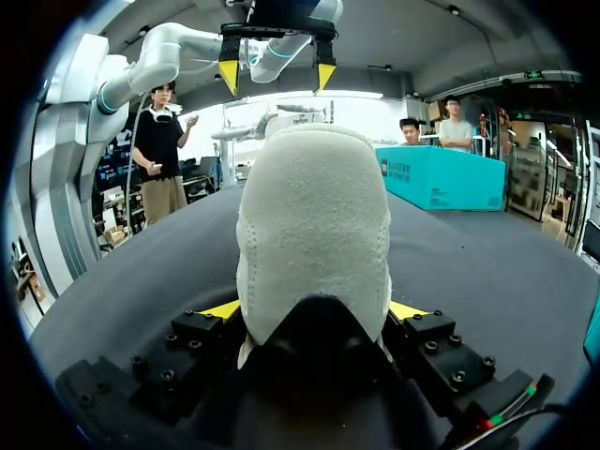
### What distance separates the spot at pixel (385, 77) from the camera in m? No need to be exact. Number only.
3.66

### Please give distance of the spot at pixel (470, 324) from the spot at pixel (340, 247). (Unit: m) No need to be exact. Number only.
0.13

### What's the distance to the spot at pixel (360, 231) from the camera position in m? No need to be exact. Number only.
0.07

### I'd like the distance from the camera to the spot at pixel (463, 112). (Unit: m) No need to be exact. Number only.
2.15

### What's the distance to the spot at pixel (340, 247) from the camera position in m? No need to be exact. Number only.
0.07

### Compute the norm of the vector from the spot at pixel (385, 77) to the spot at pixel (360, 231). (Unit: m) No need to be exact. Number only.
5.61

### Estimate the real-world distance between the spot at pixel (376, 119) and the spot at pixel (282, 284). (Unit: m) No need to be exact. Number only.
5.05

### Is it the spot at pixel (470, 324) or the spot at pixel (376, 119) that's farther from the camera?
spot at pixel (376, 119)

